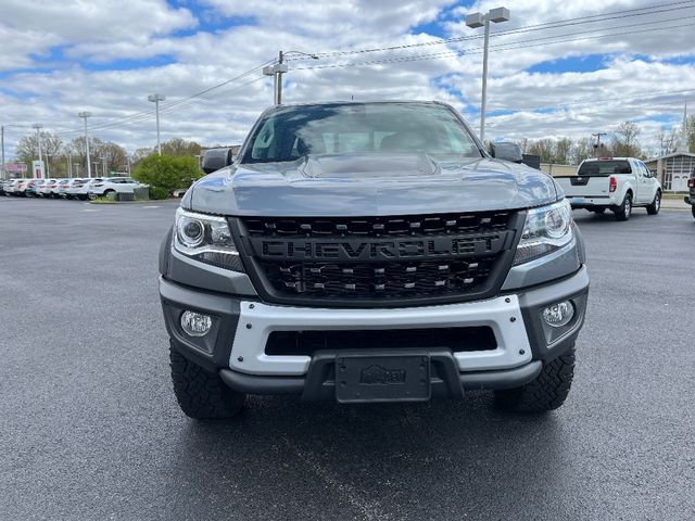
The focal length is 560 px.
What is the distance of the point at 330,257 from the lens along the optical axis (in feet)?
7.31

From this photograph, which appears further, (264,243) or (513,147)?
(513,147)

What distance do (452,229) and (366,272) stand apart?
0.39m

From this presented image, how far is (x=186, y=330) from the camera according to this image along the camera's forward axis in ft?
8.07

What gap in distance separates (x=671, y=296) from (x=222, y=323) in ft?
17.9

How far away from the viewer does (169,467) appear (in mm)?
2633

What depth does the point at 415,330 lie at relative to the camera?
2.31 meters

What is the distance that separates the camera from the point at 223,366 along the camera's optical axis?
2.37 metres

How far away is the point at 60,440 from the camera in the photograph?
2900 mm

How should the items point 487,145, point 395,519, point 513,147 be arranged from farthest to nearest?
1. point 487,145
2. point 513,147
3. point 395,519

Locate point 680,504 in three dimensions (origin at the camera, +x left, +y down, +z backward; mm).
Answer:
(-1363, 999, -2289)

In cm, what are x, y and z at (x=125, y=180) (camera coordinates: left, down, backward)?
(1568, -564, -3947)

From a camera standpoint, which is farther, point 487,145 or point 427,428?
point 487,145

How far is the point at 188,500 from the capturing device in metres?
2.37

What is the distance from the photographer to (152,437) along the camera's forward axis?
2.92 meters

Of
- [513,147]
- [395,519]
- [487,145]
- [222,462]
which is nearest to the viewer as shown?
[395,519]

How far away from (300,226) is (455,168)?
956mm

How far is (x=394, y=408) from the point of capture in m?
3.25

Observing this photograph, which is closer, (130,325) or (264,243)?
(264,243)

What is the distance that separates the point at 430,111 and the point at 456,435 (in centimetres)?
244

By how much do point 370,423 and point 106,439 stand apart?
4.55ft

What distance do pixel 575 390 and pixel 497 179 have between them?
1701mm

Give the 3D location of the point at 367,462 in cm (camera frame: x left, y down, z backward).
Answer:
(-10, 97, -267)
